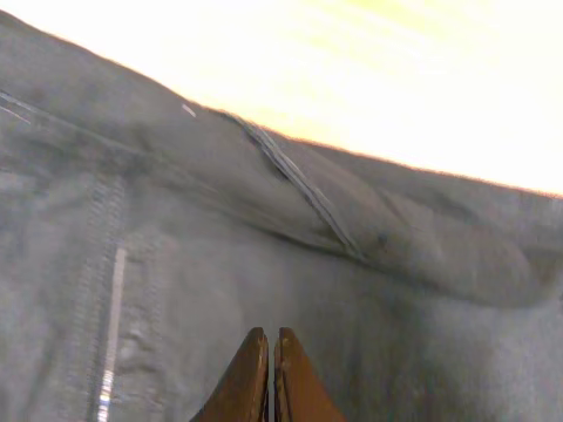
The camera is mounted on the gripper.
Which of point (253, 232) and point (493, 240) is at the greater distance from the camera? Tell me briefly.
Looks like point (493, 240).
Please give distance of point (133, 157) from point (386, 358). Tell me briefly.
Roughly 196 mm.
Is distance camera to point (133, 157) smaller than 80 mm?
no
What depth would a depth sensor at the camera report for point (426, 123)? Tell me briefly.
It's 265 mm away.
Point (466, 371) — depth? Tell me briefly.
Point (466, 371) sits about 265 mm away.
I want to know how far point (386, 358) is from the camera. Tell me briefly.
Around 244 mm.
